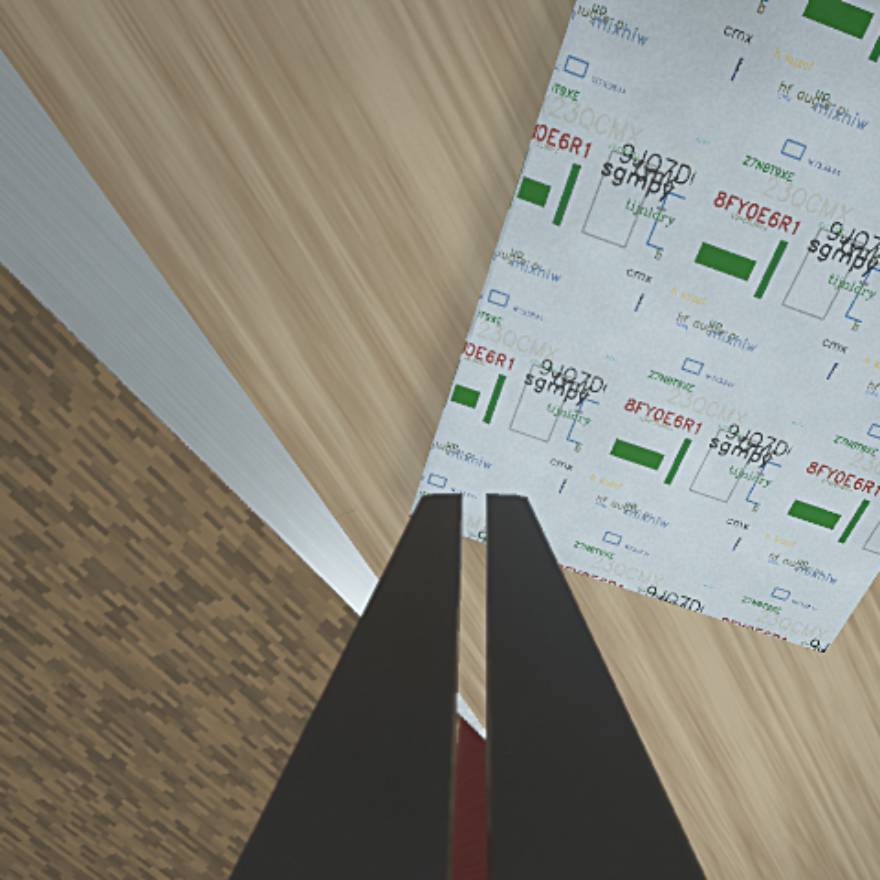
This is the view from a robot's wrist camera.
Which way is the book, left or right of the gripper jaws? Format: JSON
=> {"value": "right"}
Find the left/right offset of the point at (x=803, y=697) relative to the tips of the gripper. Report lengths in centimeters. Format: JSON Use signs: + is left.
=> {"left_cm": -11.2}
